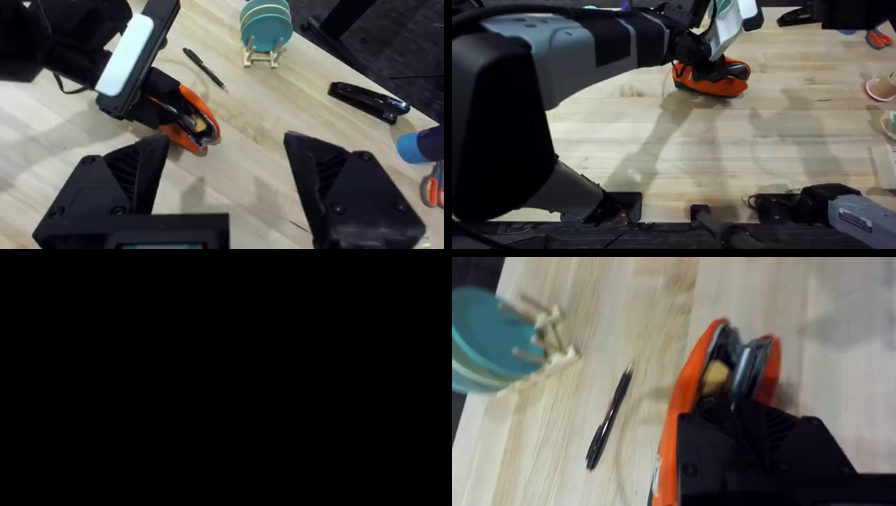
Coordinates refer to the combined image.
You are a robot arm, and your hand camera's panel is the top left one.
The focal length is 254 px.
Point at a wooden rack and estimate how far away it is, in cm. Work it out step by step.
Position in the image: (274, 57)
Opposite edges: (242, 51), (281, 53)
Size in the image = sqrt((281 - 242)**2 + (53 - 51)**2) = 39 px
True size ~ 9.6 cm
Depth = focal length * true size / size in the image = 254 * 9.6 / 39 = 62.5 cm
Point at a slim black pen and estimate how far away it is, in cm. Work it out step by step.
Position in the image: (205, 68)
Opposite edges: (184, 47), (228, 91)
Size in the image = sqrt((228 - 184)**2 + (91 - 47)**2) = 62 px
True size ~ 14.6 cm
Depth = focal length * true size / size in the image = 254 * 14.6 / 62 = 59.8 cm
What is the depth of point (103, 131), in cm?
52.3
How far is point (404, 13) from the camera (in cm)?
190.5
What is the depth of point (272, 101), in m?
0.60
